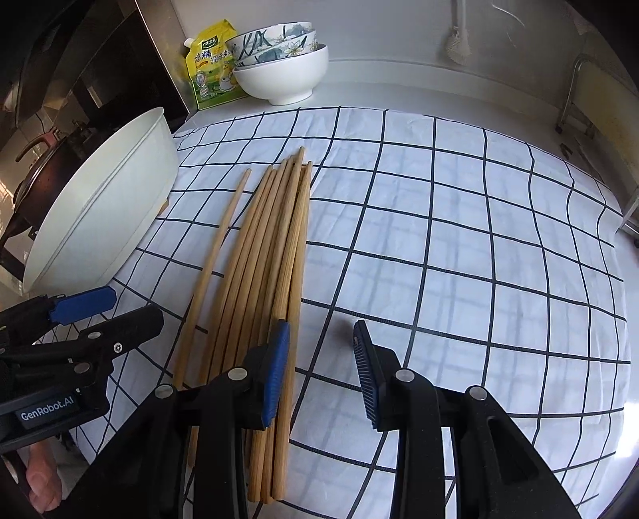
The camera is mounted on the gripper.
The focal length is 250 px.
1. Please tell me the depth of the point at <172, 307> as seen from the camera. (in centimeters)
About 15.4 cm.
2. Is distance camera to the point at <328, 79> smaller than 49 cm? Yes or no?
Yes.
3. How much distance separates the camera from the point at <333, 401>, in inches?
About 4.4 in.
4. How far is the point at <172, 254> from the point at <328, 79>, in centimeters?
About 35.5 cm.
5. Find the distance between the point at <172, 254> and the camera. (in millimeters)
About 181 mm.
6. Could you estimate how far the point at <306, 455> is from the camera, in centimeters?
About 10.0 cm.
